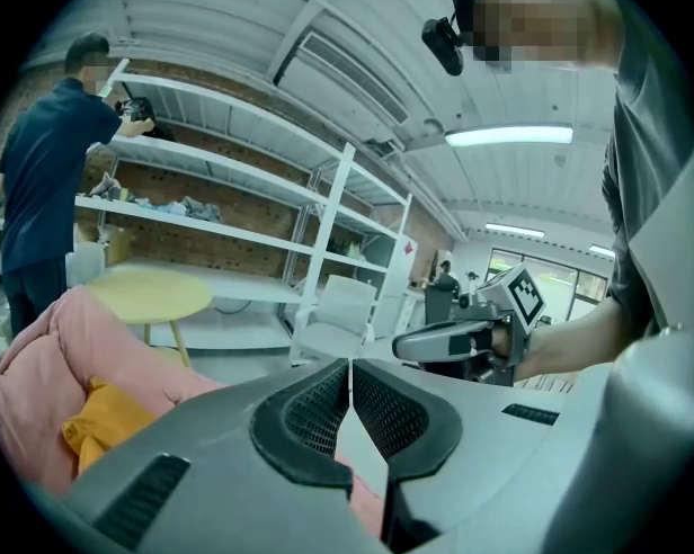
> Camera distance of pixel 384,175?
2.43 m
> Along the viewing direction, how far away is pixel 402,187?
2.74 m
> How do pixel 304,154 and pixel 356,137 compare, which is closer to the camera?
pixel 304,154
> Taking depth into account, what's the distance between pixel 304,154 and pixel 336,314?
1.52 m
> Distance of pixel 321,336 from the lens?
1.29 m
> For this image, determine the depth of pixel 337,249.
1.76 m
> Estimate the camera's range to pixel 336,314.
1.48 m
